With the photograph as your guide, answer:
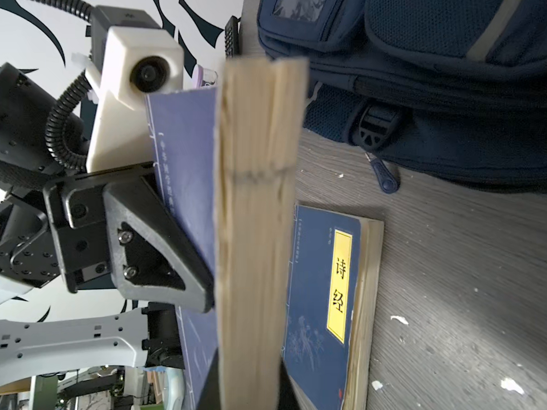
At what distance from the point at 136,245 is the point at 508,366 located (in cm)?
22.1

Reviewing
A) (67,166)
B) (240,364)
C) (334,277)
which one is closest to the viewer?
(240,364)

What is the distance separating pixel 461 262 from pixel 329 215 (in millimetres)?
125

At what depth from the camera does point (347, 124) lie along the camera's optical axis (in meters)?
0.271

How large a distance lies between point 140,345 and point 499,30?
1.650ft

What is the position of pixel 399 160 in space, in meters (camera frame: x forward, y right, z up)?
(0.225, 0.088, 0.031)

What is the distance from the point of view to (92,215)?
15.7cm

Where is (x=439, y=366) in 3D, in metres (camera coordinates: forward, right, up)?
(0.232, 0.114, -0.104)

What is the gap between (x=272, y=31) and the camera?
317mm

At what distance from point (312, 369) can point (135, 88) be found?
12.12 inches

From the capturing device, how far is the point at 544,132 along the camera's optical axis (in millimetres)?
154

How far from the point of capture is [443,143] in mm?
196

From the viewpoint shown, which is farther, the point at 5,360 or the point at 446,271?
the point at 5,360

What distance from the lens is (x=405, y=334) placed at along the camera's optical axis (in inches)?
10.08

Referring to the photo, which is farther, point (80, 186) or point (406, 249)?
point (406, 249)

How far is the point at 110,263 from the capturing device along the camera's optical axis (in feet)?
0.579

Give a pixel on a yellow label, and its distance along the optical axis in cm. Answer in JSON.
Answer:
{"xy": [339, 286], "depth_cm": 29.9}

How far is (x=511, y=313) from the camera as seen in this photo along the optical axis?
19.6 cm
